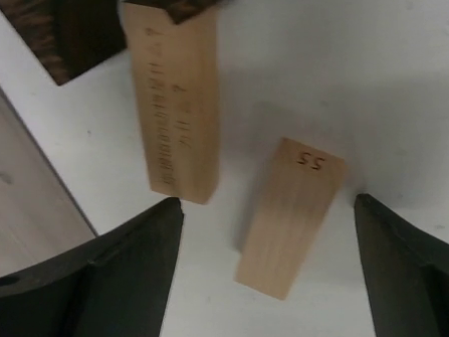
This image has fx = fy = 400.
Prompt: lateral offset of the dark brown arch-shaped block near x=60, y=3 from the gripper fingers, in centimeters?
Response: 5.4 centimeters left, roughly.

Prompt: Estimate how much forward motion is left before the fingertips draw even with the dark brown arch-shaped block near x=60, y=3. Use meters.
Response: Around 0.017 meters to go.

